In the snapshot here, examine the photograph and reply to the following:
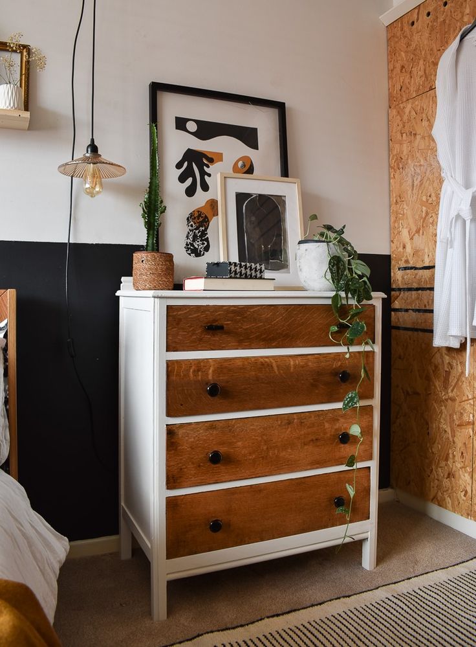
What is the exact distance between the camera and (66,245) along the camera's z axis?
6.63 feet

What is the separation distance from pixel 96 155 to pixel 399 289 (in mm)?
1513

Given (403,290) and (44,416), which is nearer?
(44,416)

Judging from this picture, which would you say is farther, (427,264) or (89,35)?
(427,264)

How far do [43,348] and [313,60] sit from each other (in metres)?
1.71

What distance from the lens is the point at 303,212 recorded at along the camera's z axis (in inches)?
94.7

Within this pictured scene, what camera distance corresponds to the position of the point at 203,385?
5.52ft

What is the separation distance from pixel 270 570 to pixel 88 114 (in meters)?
1.82

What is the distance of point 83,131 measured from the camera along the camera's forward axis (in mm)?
2033

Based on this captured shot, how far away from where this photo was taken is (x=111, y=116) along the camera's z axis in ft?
6.81

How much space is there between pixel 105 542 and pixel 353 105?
2184 mm

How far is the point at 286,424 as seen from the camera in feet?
5.92

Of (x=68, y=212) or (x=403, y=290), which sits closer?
(x=68, y=212)

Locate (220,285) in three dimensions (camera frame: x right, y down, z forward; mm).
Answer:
(-58, -124, 1770)

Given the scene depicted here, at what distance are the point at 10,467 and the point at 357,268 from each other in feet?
4.23

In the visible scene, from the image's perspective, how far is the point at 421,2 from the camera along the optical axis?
2369 millimetres

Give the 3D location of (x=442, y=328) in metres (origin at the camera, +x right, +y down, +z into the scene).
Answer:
(0.84, 0.02, 2.24)

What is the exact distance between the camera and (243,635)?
160cm

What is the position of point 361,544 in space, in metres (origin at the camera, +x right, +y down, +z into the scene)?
(0.50, 0.89, 2.20)

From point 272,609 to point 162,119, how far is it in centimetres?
181

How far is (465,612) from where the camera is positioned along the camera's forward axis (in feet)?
5.63
